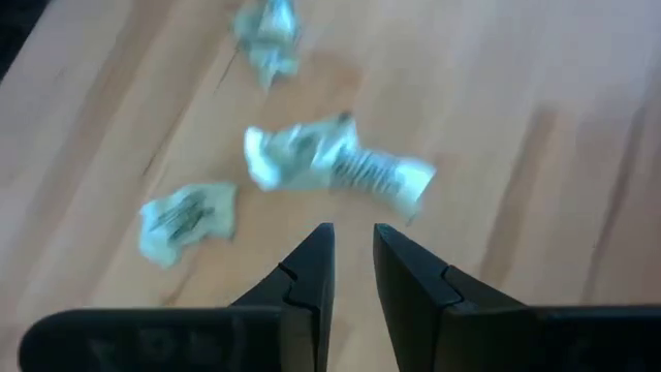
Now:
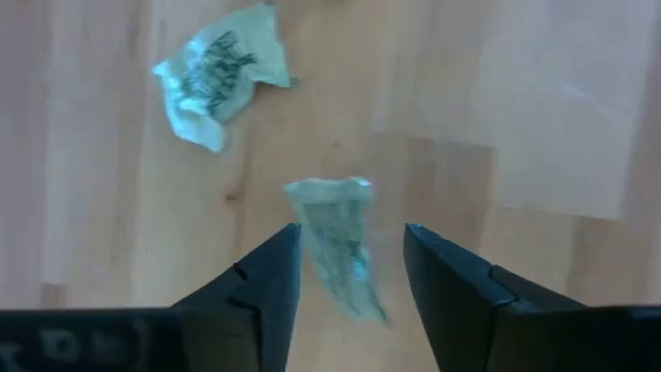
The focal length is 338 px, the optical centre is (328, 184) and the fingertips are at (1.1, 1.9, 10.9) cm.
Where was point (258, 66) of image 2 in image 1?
[214, 217]
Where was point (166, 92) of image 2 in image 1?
[146, 221]
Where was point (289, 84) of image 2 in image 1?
[231, 235]
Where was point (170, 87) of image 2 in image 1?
[150, 219]
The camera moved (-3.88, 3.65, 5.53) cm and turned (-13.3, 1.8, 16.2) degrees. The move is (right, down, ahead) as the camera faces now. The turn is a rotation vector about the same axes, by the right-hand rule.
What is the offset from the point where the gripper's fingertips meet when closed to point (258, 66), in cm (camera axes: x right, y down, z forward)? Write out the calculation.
In image 1: (214, 217)
Lens distortion: small
With the camera's turn undone = (214, 217) rotated by (13.3, -1.8, -16.2) degrees = (206, 171)
Shift in y = 171 - 66 = 105 px
Pixels from centre = 171 - 184 = -13 px
Depth = (focal length * move down - pixels from centre * move ahead) / shift = (338 * 3.65 - (-13) * 5.53) / 105 = (1233.7 - (-71.89)) / 105 = 1305.59 / 105 = 12.4 cm
Right of the camera = (x - centre x) * depth / focal length = (258 - 328) * 12.4 / 338 = -2.6 cm
Down from the camera = (y - centre y) * depth / focal length = (66 - 184) * 12.4 / 338 = -4.3 cm
Offset = (right, down, depth) - fingertips = (-2.6, -4.3, 12.4) - (1.1, 1.9, 10.9) = (-3.7, -6.2, 1.5) cm
Between the fingers? no
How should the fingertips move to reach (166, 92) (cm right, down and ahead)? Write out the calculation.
In image 1: (146, 221)
Lens distortion: small
With the camera's turn undone = (146, 221) rotated by (13.3, -1.8, -16.2) degrees = (142, 194)
Shift in y = 194 - 92 = 102 px
Pixels from centre = 194 - 184 = 10 px
Depth = (focal length * move down - pixels from centre * move ahead) / shift = (338 * 3.65 - 10 * 5.53) / 102 = (1233.7 - 55.3) / 102 = 1178.4 / 102 = 11.6 cm
Right of the camera = (x - centre x) * depth / focal length = (166 - 328) * 11.6 / 338 = -5.6 cm
Down from the camera = (y - centre y) * depth / focal length = (92 - 184) * 11.6 / 338 = -3.2 cm
Offset = (right, down, depth) - fingertips = (-5.6, -3.2, 11.6) - (1.1, 1.9, 10.9) = (-6.7, -5.1, 0.7) cm
Between the fingers? no
